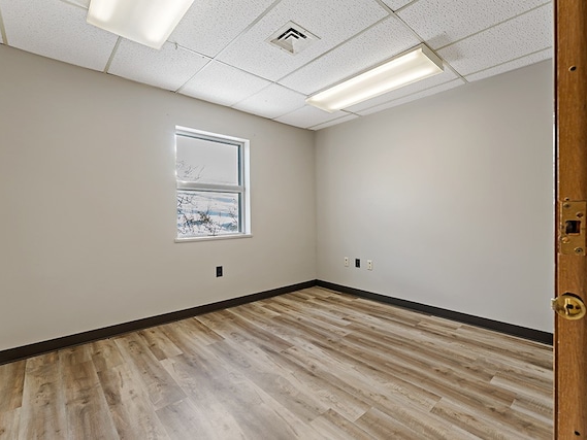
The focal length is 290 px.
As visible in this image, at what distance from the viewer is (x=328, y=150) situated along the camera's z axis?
13.8 feet

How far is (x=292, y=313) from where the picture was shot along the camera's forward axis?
325 centimetres

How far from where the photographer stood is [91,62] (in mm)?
2422

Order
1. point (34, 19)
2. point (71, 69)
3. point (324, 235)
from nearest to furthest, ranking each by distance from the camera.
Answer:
point (34, 19) → point (71, 69) → point (324, 235)

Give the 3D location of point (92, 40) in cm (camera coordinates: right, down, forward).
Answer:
(-145, -130, 213)

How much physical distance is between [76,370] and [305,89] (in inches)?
119

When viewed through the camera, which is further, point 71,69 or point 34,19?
point 71,69

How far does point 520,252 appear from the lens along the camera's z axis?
2574 millimetres

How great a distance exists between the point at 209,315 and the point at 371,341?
5.63 ft

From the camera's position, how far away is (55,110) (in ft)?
7.88

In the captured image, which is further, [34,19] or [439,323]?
[439,323]

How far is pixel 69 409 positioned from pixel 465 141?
3.70m

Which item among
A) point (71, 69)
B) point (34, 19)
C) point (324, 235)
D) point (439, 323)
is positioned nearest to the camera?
point (34, 19)

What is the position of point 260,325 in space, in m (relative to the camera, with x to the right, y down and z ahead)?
(-0.33, 1.05, 2.93)

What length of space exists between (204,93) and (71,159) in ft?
4.47

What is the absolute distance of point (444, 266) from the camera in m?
3.06

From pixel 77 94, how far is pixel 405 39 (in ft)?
8.78

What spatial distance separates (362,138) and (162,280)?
288 cm

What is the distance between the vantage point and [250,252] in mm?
3685

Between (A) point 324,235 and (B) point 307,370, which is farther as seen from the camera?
(A) point 324,235

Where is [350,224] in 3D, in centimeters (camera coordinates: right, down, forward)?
(77, 6, 396)

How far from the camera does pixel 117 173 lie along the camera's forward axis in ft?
8.85

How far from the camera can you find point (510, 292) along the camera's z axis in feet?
8.64
